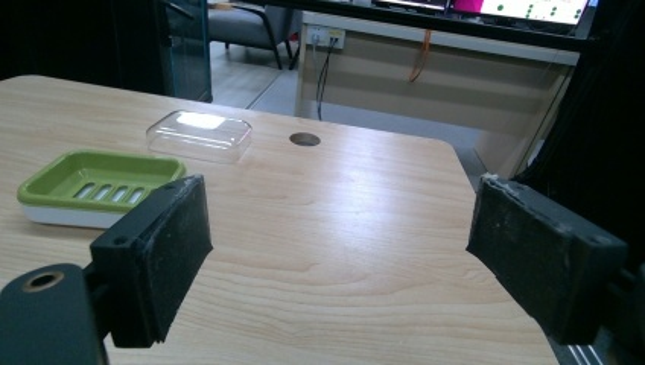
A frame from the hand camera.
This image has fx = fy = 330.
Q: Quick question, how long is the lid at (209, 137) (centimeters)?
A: It's 13 centimeters long.
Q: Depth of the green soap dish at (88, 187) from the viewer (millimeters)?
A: Close to 345 millimeters.
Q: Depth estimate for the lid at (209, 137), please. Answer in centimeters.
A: Around 43 centimeters.
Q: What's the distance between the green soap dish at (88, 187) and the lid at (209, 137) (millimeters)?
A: It comes to 145 millimeters.
